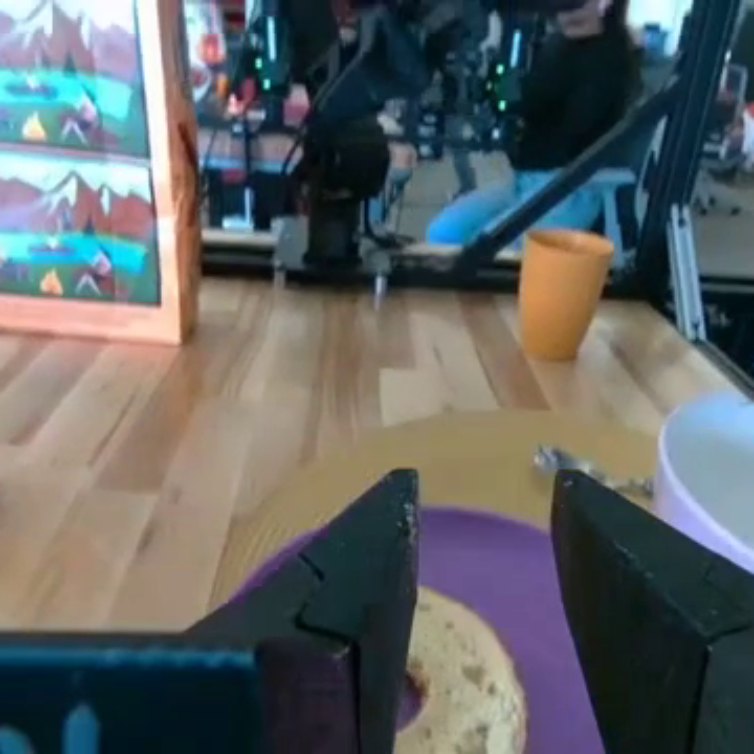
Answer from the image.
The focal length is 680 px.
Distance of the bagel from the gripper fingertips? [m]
0.171
